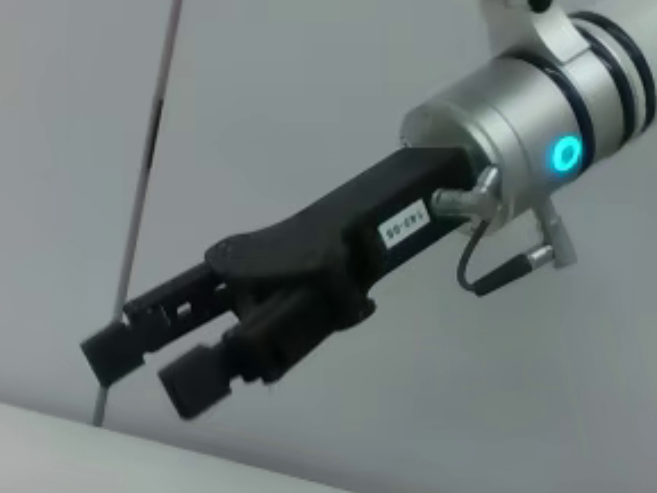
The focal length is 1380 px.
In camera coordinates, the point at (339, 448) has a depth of 81.0 centimetres.
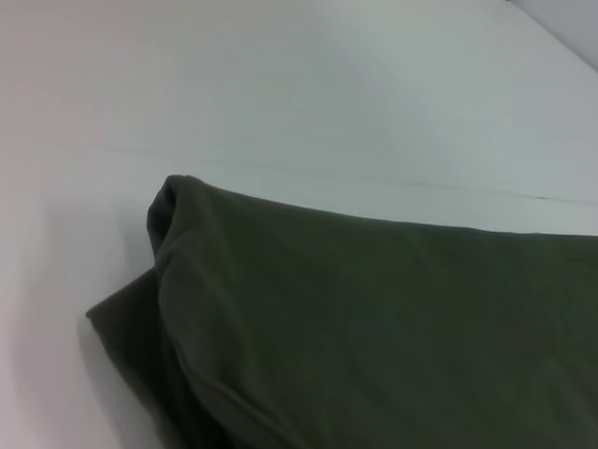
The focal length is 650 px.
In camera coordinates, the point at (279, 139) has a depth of 44.1 centimetres.
